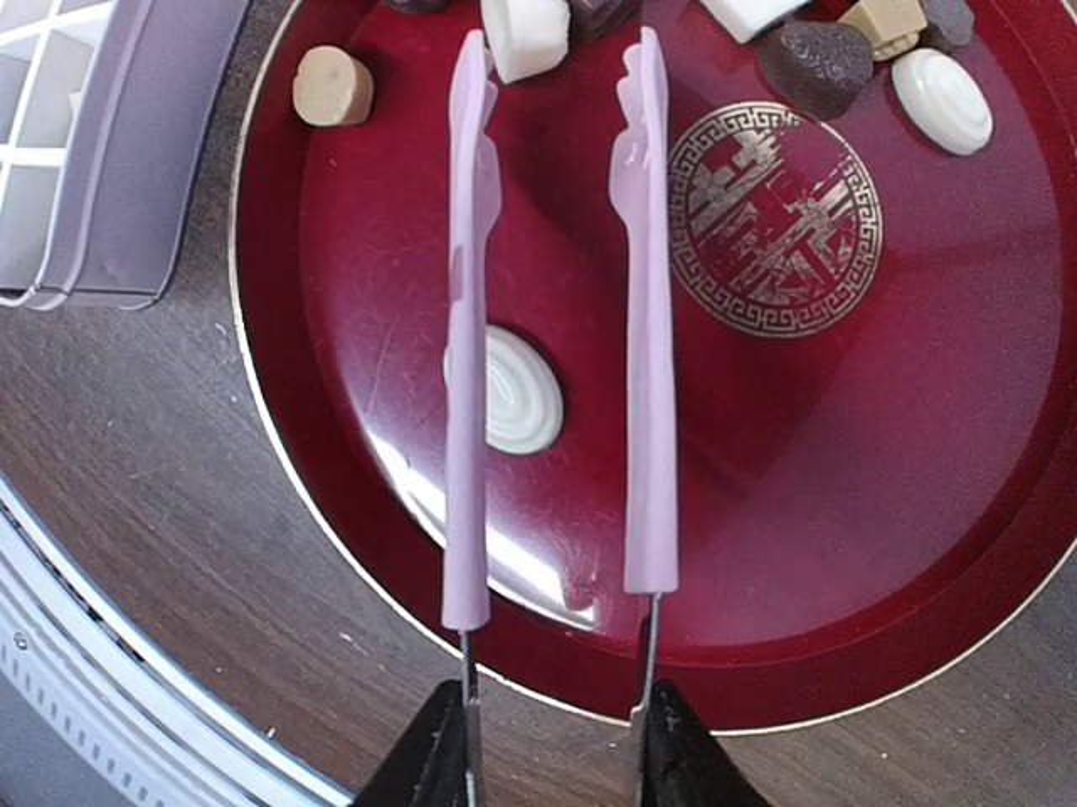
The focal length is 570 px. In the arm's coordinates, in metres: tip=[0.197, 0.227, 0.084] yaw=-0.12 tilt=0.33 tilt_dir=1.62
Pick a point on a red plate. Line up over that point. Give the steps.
Red plate: pixel (877, 370)
Going straight down, the gripper lands at: (568, 562)
Error right in the picture ≈ 0.095 m
Error up in the picture ≈ 0.056 m
Picture right, in the arm's axes = (cos(yaw), sin(yaw)) = (cos(-0.12), sin(-0.12)) = (0.993, -0.120)
Picture up, in the arm's axes = (-sin(yaw), cos(yaw)) = (0.120, 0.993)
Move = error right × picture right + error up × picture up = 0.095 × (0.993, -0.120) + 0.056 × (0.120, 0.993) = (0.101, 0.044) m
New position = tip + move = (0.197, 0.227) + (0.101, 0.044) = (0.298, 0.271) m
Distance to move = √(0.101² + 0.044²) = 0.110 m
Already lined up (within 0.02 m)? 0.110 ≥ 0.02, so no
